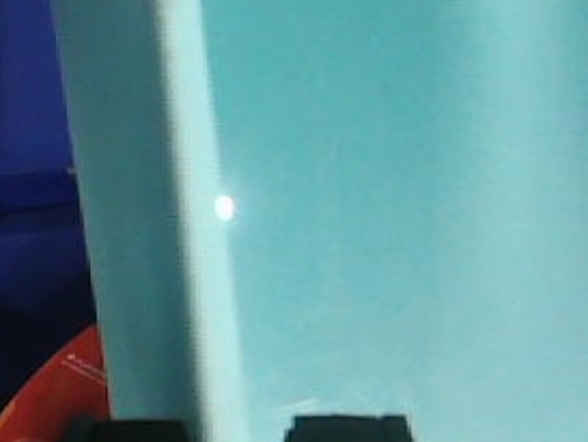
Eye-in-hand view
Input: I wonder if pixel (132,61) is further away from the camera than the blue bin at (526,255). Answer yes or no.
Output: No.
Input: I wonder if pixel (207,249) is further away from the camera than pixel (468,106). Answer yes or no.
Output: No.
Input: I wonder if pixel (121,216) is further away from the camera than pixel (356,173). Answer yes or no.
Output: No.
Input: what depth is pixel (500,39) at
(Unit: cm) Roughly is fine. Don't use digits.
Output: Twenty-three centimetres.
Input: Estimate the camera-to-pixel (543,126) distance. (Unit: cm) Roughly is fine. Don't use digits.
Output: Twenty-three centimetres.
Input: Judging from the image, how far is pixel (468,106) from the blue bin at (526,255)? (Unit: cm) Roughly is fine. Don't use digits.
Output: Three centimetres.
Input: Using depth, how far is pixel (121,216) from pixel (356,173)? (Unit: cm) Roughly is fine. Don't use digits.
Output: Eight centimetres.
